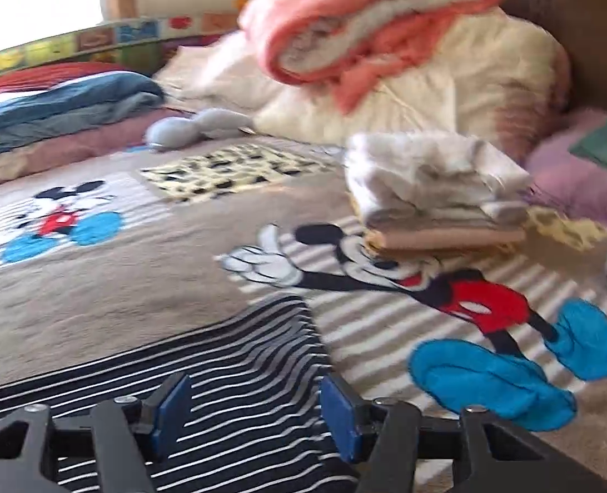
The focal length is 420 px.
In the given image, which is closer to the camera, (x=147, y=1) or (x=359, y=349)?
(x=359, y=349)

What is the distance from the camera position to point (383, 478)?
64 millimetres

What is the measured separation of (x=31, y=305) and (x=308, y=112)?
67.6 cm

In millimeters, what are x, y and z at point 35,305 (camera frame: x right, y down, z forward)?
(-266, 55, 349)

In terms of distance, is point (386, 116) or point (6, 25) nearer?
point (386, 116)

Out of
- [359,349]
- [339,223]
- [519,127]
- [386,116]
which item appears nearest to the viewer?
[359,349]

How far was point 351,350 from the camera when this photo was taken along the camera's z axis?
0.297 meters

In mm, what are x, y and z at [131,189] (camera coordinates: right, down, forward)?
(-292, -103, 665)

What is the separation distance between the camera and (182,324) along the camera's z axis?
12.87 inches

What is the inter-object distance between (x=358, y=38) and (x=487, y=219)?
1.720 ft

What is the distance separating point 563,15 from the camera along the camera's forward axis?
729 mm

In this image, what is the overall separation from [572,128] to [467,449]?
0.803 metres

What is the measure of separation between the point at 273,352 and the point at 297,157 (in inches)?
21.09

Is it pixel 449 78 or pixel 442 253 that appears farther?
pixel 449 78

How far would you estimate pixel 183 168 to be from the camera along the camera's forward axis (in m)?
0.756

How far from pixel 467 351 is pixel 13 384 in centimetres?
34.2

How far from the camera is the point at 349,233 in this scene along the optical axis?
47.0 cm

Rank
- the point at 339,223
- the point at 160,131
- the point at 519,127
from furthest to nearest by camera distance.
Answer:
the point at 160,131 > the point at 519,127 > the point at 339,223

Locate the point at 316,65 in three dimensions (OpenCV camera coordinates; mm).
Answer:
(33, -365, 780)

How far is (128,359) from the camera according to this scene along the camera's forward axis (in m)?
0.276

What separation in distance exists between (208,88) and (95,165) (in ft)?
1.398

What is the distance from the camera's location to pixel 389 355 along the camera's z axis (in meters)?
0.290

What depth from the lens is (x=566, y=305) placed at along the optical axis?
0.330 metres
